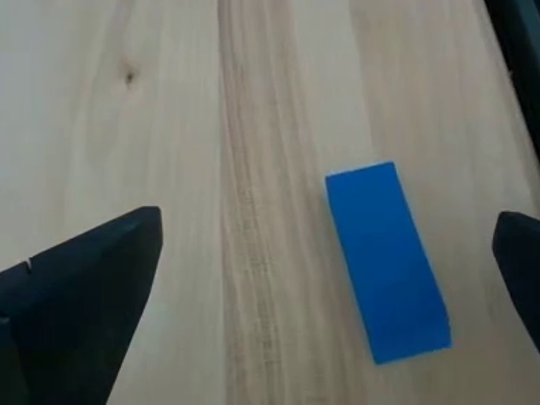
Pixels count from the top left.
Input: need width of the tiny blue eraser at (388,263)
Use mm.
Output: 21
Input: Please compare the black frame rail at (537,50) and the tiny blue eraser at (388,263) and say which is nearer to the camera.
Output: tiny blue eraser
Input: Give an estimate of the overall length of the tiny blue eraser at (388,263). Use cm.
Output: 5
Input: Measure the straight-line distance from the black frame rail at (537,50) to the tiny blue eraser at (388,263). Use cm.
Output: 9
